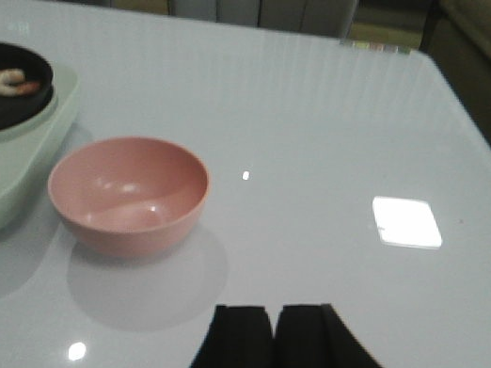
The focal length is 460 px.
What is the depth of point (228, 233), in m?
0.453
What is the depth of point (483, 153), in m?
0.644
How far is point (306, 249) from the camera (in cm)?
45.1
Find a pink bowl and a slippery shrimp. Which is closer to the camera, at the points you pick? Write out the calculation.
Pink bowl: at (129, 195), depth ≈ 43.8 cm
Slippery shrimp: at (7, 82), depth ≈ 49.3 cm
Comparison: 43.8 < 49.3
Closer to the camera: pink bowl
